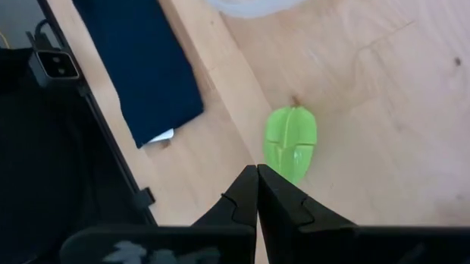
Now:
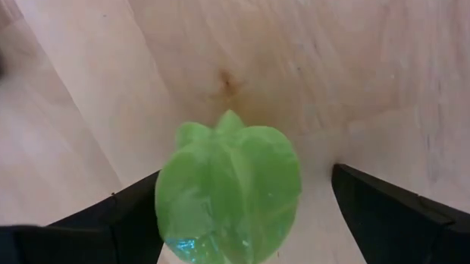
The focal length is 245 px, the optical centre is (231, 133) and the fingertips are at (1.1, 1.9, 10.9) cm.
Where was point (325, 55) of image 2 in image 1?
[334, 85]
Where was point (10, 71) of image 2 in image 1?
[207, 108]
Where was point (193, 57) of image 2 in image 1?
[280, 92]
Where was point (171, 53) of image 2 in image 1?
[271, 91]
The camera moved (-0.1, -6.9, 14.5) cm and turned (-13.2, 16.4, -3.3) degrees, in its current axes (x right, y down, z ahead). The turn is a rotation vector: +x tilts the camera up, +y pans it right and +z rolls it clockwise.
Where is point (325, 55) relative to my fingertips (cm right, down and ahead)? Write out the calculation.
Match in image 1: (334, 85)
Lens distortion: small
Without the rotation = (334, 85) rotated by (13.2, -16.4, 3.3) degrees = (267, 33)
Disparity in x = 267 - 325 = -58 px
Pixels from centre = 267 - 231 = 36 px
Depth = (focal length * move right - pixels from centre * move ahead) / disparity = (245 * (-0.1) - 36 * 14.5) / (-58) = (-24.5 - 522) / (-58) = -546.5 / (-58) = 9.4 cm
Right of the camera = (x - centre x) * depth / focal length = (325 - 231) * 9.4 / 245 = 3.6 cm
Down from the camera = (y - centre y) * depth / focal length = (55 - 133) * 9.4 / 245 = -3.0 cm
From the fingertips = (right, down, depth) - fingertips = (3.6, -3.0, 9.4) - (1.1, 1.9, 10.9) = (2.5, -4.9, -1.5) cm
If I closed now, would that point be between the fingertips? no
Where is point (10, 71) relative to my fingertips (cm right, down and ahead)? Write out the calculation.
Match in image 1: (207, 108)
Lens distortion: small
Without the rotation = (207, 108) rotated by (13.2, -16.4, 3.3) degrees = (132, 40)
Disparity in x = 132 - 10 = 122 px
Pixels from centre = 132 - 231 = -99 px
Depth = (focal length * move right - pixels from centre * move ahead) / disparity = (245 * (-0.1) - (-99) * 14.5) / 122 = (-24.5 - (-1435.5)) / 122 = 1411 / 122 = 11.6 cm
Right of the camera = (x - centre x) * depth / focal length = (10 - 231) * 11.6 / 245 = -10.5 cm
Down from the camera = (y - centre y) * depth / focal length = (71 - 133) * 11.6 / 245 = -2.9 cm
From the fingertips = (right, down, depth) - fingertips = (-10.5, -2.9, 11.6) - (1.1, 1.9, 10.9) = (-11.6, -4.8, 0.7) cm
If I closed now, would that point be between the fingertips? no
